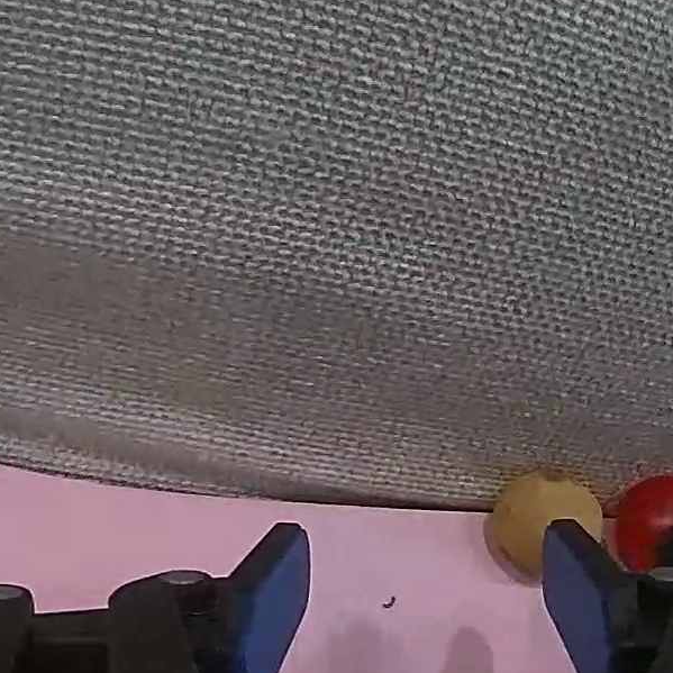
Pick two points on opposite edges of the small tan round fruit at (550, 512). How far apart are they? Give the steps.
Physical size ≈ 2.8 cm
Opposite edges: (494, 544), (589, 491)
Size in pixels = √((589 − 494)² + (544 − 491)²) = 109 px
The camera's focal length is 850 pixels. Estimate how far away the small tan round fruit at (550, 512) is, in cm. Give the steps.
Depth = focal length × physical size ÷ size in pixels = 850 × 2.8 ÷ 109 = 21.8 cm
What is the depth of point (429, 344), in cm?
18.9
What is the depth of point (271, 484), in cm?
20.9
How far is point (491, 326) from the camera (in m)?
0.189
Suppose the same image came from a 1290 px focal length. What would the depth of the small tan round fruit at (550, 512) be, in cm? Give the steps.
Depth = focal length × physical size ÷ size in pixels = 1290 × 2.8 ÷ 109 = 33.1 cm
